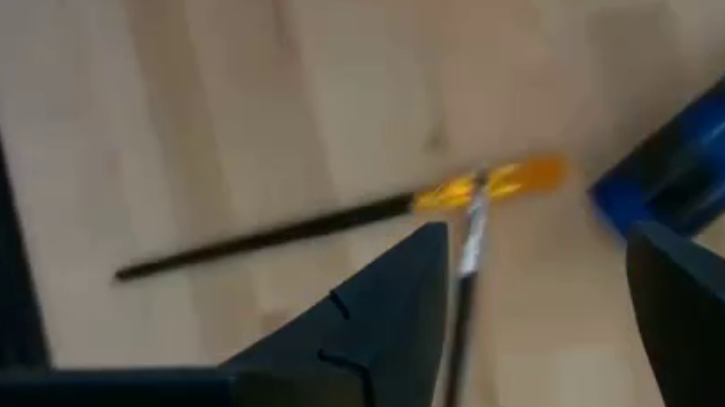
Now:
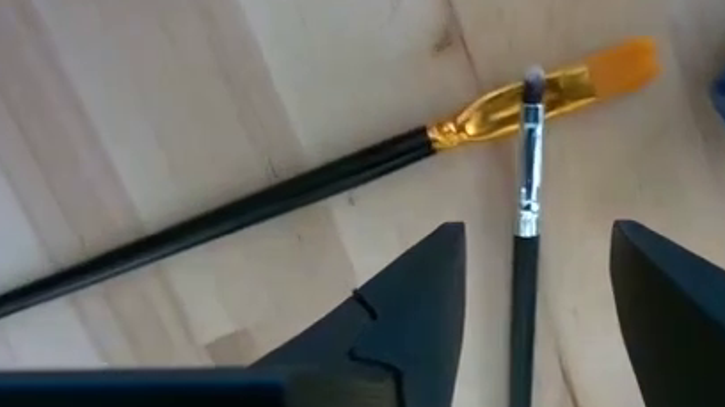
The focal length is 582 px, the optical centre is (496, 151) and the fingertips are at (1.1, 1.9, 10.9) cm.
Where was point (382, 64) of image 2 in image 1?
[396, 152]
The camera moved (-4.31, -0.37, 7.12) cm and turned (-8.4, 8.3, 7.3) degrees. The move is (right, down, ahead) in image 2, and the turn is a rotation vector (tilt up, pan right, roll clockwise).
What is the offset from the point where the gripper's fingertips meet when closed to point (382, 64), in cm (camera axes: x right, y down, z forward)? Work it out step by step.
Match in image 1: (396, 152)
Lens distortion: small
Corrected for the turn = (396, 152) rotated by (8.4, -8.3, -7.3) degrees = (300, 84)
Disparity in x = 300 - 382 = -82 px
Pixels from centre = 300 - 496 = -196 px
Depth = (focal length · move right - pixels from centre · move ahead) / disparity = (582 · (-4.31) - (-196) · 7.12) / (-82) = (-2508.42 - (-1395.52)) / (-82) = -1112.9 / (-82) = 13.6 cm
Right of the camera = (x - centre x) · depth / focal length = (382 - 496) · 13.6 / 582 = -2.7 cm
Down from the camera = (y - centre y) · depth / focal length = (64 - 151) · 13.6 / 582 = -2.0 cm
Offset = (right, down, depth) - fingertips = (-2.7, -2.0, 13.6) - (1.1, 1.9, 10.9) = (-3.8, -3.9, 2.7) cm
If I closed now, would that point be between the fingertips? no
